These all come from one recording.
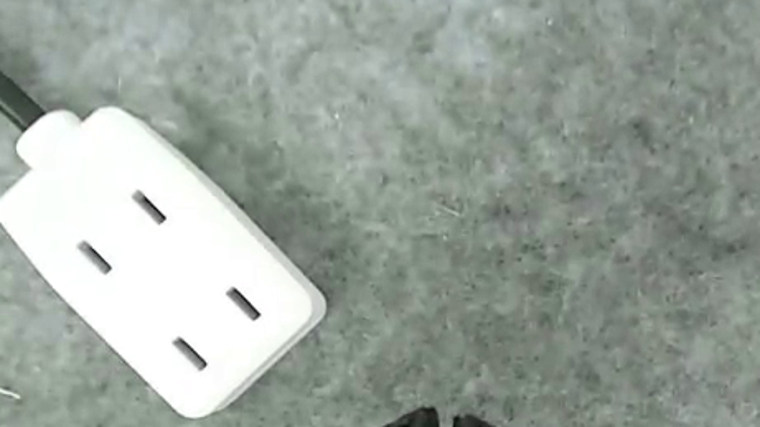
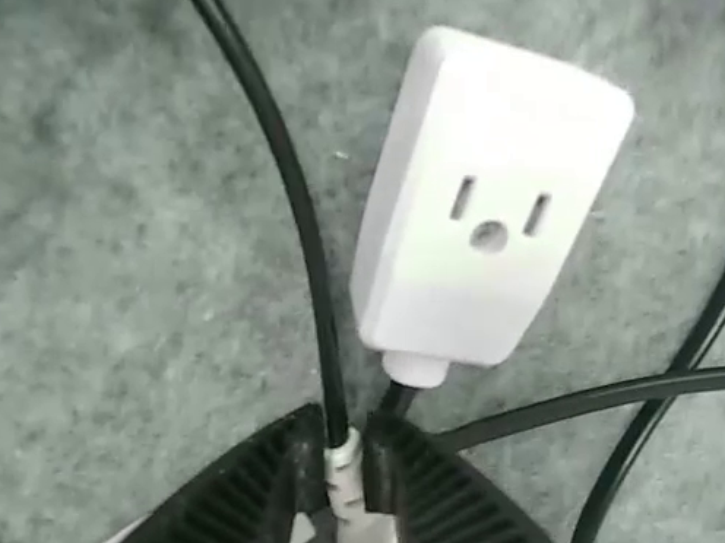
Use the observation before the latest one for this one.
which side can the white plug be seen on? left
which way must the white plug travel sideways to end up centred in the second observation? left
